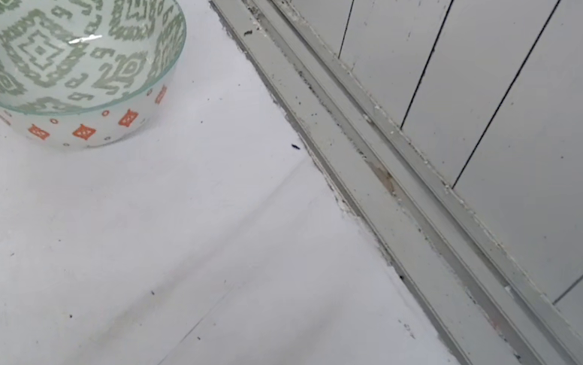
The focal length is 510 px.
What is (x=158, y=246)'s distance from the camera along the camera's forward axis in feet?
0.801

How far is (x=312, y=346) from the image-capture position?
22.6 centimetres

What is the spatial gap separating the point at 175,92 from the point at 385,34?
149 mm

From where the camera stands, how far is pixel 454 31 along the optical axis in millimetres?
328

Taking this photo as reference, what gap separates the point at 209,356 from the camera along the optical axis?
21.4 cm

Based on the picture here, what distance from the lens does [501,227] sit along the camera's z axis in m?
0.317

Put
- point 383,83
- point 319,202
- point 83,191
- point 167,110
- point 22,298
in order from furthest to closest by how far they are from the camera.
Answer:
point 383,83, point 167,110, point 319,202, point 83,191, point 22,298

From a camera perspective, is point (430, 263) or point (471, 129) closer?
point (430, 263)

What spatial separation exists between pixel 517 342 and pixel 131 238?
18.2 centimetres

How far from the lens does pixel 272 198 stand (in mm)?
276

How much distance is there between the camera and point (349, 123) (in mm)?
333

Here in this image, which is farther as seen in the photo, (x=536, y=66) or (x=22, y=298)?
(x=536, y=66)

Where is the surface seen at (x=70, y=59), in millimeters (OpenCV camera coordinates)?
(-141, -73, 301)

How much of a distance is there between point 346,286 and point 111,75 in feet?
0.603

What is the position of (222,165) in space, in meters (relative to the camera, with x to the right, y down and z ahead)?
(-0.041, -0.009, 0.285)

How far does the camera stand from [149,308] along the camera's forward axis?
0.222 m

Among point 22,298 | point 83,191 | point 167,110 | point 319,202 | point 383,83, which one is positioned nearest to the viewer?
point 22,298

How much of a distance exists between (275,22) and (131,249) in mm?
239

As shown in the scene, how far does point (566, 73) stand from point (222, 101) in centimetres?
17.5

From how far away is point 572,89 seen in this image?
11.14 inches

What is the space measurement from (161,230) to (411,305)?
122mm

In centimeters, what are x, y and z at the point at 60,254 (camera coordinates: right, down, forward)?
(-11.5, 3.3, 23.0)

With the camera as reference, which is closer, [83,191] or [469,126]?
[83,191]
